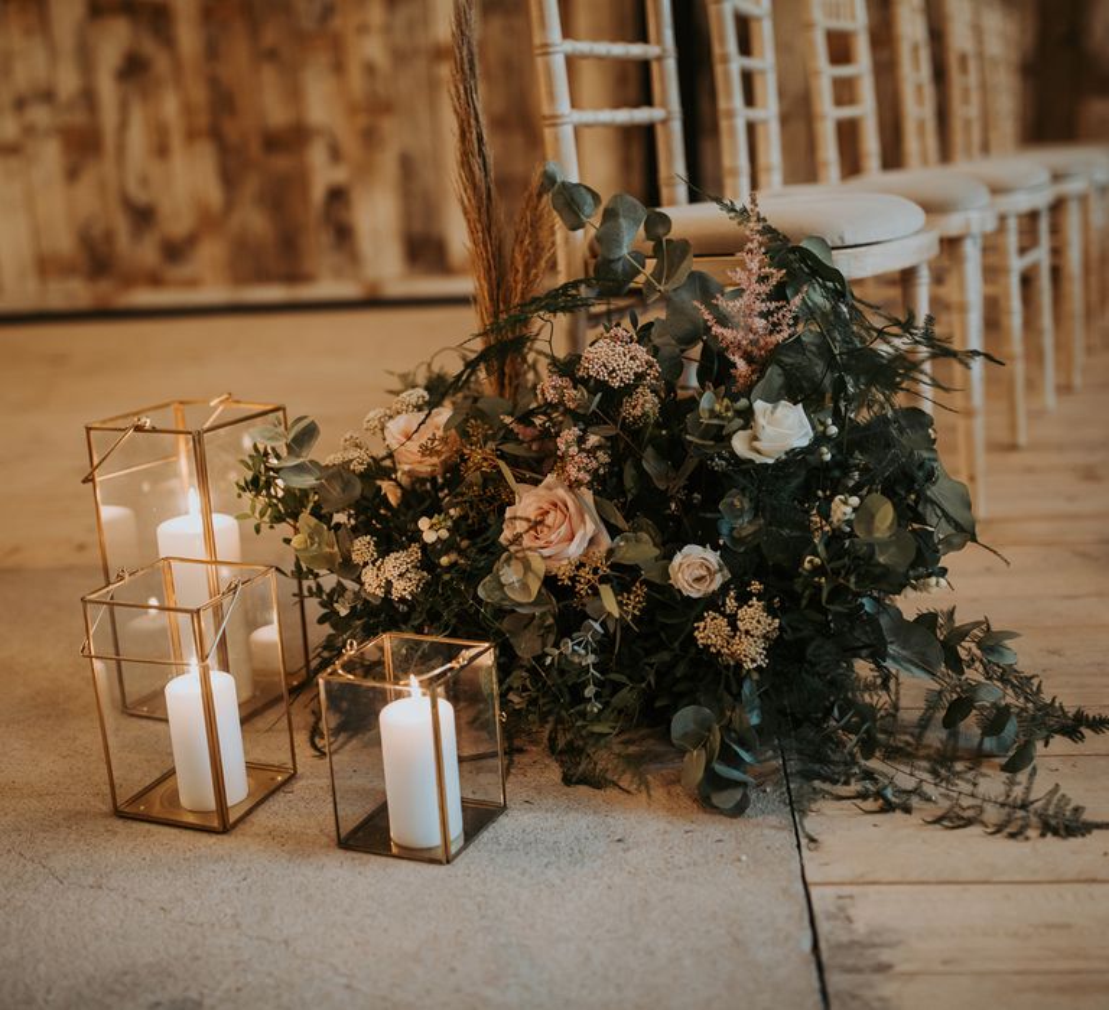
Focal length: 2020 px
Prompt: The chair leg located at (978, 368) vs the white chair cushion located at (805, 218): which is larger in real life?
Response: I think the chair leg.

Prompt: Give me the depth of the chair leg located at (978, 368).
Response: I'd estimate 10.2 feet.

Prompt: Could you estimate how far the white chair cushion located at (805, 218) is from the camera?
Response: It's about 8.4 feet away.

